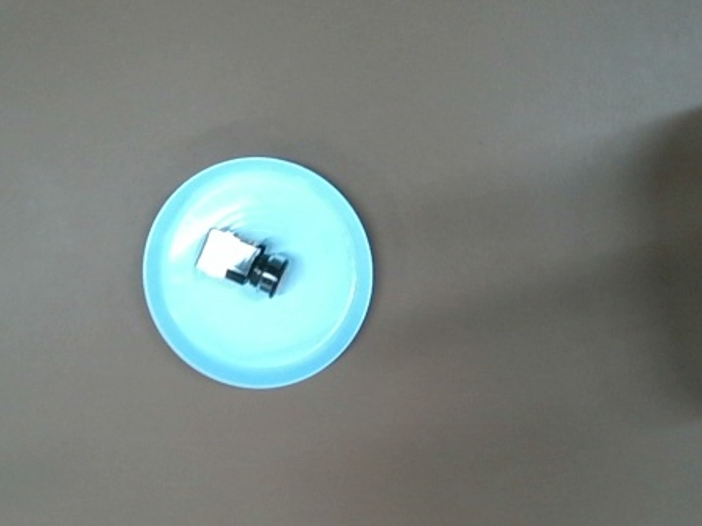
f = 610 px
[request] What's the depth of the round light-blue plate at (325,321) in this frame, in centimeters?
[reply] 50.9 centimeters
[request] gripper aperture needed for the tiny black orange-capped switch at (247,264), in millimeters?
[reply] 33 millimeters
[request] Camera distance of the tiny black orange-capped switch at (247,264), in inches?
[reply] 19.3 inches
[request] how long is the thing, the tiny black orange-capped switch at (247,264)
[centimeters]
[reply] 7.2 centimeters
